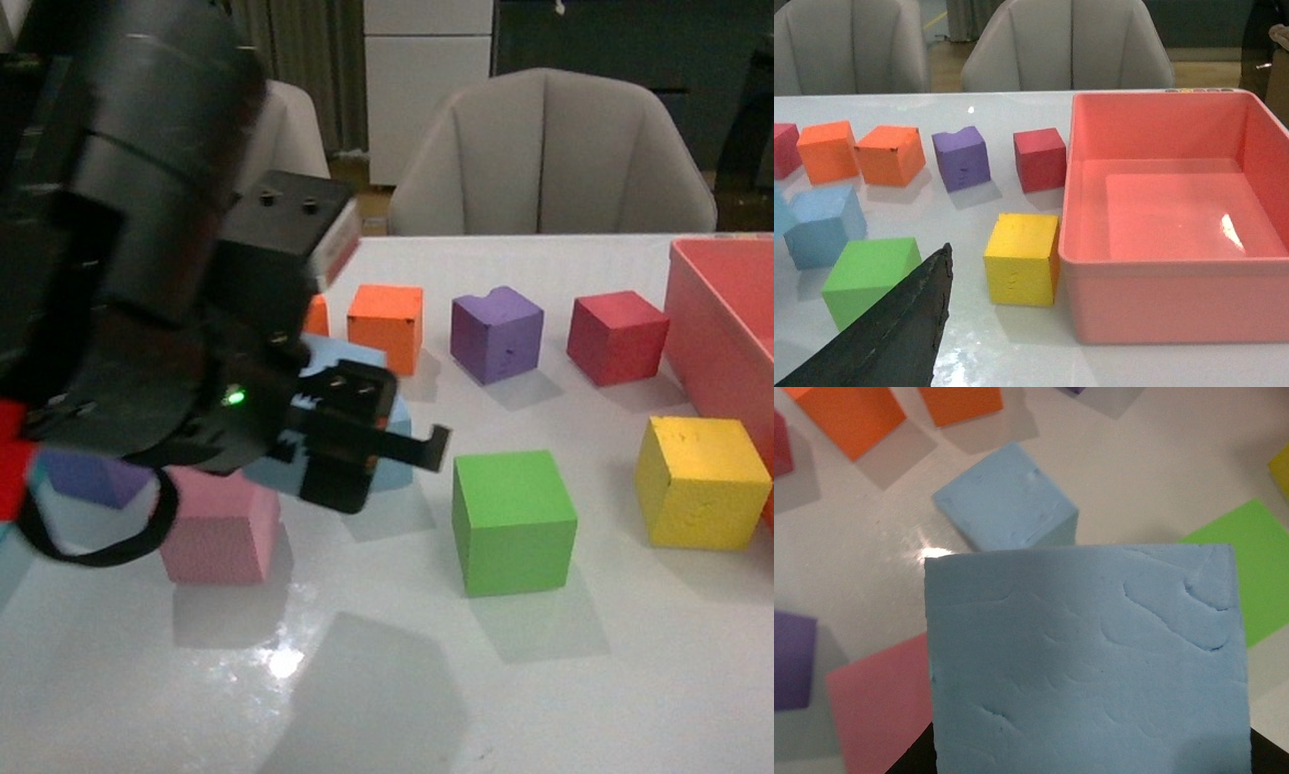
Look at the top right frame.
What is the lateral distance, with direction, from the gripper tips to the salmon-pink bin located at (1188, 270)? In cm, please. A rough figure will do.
7 cm right.
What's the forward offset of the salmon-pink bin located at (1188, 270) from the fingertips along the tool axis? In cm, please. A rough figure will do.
Around 16 cm.
